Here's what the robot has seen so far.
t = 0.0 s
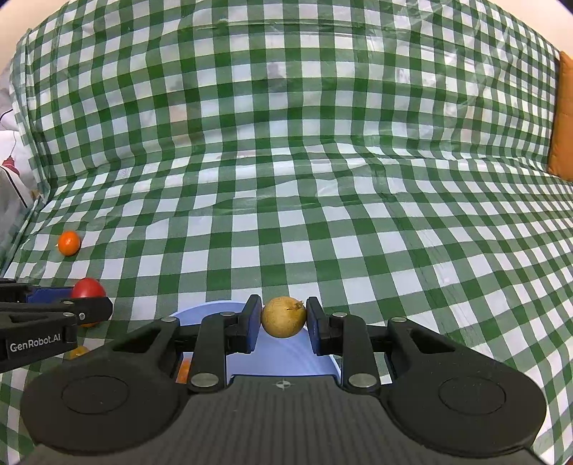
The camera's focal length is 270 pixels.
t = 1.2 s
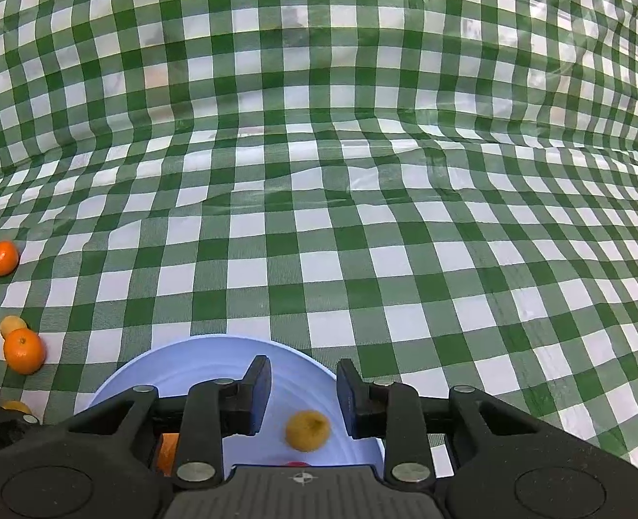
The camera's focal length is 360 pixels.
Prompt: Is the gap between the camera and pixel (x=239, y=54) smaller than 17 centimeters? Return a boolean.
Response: false

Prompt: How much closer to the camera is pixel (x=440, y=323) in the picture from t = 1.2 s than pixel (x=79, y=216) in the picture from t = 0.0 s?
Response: 8.8 centimeters

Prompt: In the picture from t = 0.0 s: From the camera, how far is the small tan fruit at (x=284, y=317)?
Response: approximately 12.7 centimeters

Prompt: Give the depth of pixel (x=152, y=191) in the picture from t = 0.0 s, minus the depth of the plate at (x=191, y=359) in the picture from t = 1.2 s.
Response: 17.5 centimeters

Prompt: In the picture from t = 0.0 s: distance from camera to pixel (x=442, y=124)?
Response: approximately 46.8 centimeters

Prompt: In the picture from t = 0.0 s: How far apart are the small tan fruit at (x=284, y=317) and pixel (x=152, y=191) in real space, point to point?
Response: approximately 37.6 centimeters

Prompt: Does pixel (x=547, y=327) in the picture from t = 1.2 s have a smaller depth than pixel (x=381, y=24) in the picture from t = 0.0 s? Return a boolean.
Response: true

